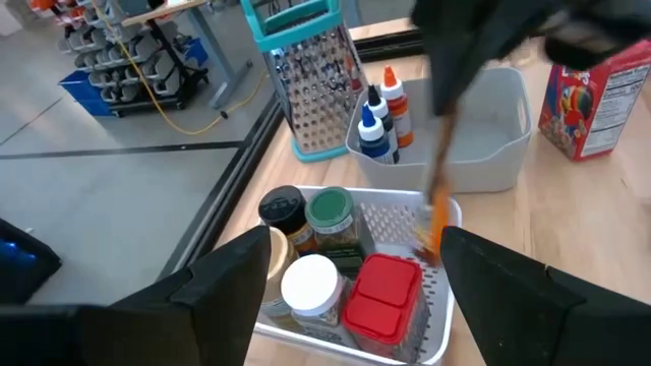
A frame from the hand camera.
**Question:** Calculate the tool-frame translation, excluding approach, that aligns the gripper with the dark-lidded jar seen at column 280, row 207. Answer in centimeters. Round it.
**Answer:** You'd move 6cm left and 7cm down.

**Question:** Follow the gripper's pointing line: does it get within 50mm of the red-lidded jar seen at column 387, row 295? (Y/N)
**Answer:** N.

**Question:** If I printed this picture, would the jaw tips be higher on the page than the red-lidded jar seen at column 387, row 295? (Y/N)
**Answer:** Y.

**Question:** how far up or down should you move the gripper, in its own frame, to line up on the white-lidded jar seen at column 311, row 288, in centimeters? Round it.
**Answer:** It's 10cm down.

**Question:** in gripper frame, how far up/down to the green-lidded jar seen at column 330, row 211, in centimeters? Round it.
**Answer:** The gripper should go 6cm down.

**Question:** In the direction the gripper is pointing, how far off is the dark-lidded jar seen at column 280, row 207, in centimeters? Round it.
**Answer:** I'd say 18cm.

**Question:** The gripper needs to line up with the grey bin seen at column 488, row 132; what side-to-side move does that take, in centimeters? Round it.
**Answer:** For the grey bin seen at column 488, row 132: 20cm right.

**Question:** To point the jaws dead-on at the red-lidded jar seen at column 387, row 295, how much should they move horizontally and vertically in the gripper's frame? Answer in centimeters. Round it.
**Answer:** Move the gripper 3cm right and 11cm down.

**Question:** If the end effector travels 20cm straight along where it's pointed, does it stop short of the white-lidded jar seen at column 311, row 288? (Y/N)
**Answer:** N.

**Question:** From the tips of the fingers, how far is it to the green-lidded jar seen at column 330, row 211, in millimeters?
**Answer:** roughly 178mm

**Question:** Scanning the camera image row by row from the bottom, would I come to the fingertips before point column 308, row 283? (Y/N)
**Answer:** N.

